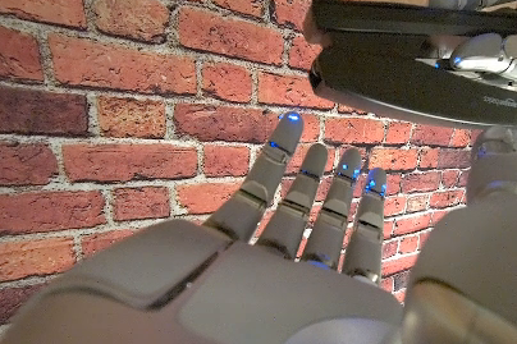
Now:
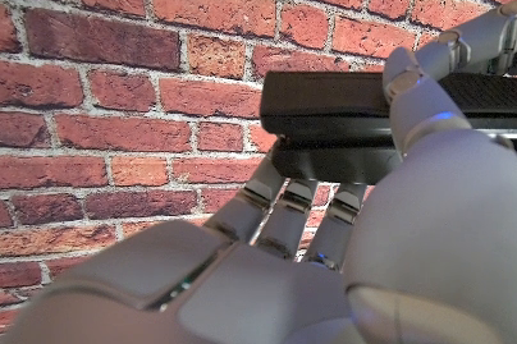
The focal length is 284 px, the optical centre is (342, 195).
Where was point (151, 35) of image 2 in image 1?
[51, 99]
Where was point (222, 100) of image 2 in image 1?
[141, 162]
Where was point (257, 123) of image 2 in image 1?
[186, 182]
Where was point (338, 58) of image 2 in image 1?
[266, 110]
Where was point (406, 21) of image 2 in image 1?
hidden
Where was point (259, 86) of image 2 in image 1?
[184, 143]
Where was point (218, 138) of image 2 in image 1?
[139, 205]
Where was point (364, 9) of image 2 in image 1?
[284, 65]
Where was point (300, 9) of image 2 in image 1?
[221, 67]
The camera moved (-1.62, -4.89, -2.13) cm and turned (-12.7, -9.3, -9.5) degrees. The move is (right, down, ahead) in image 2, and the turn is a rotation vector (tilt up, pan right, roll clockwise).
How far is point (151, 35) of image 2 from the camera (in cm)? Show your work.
In image 1: (51, 99)
Lens distortion: small, but non-square pixels can throw off triangulation
Depth by eye ~ 43.8 cm
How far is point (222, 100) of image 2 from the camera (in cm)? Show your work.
In image 1: (141, 162)
Lens distortion: small, but non-square pixels can throw off triangulation
Depth by eye ~ 52.2 cm
